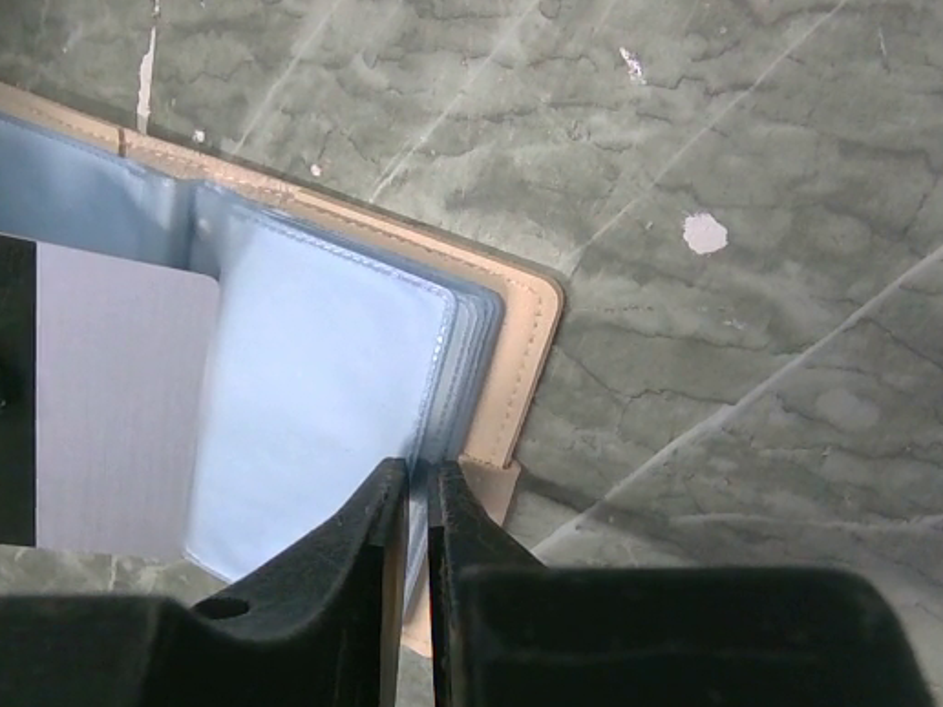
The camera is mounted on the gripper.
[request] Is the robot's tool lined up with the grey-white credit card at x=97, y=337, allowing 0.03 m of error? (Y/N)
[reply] N.
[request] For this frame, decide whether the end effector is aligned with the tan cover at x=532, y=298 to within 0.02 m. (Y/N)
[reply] N.
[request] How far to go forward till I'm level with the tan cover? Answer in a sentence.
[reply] Only counting the approach direction, the tan cover is forward of the fingertip plane by 0.017 m.
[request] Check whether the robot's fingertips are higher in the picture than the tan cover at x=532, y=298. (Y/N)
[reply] N.
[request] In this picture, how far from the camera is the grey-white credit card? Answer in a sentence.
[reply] Relative to the camera, the grey-white credit card sits at a depth of 0.153 m.
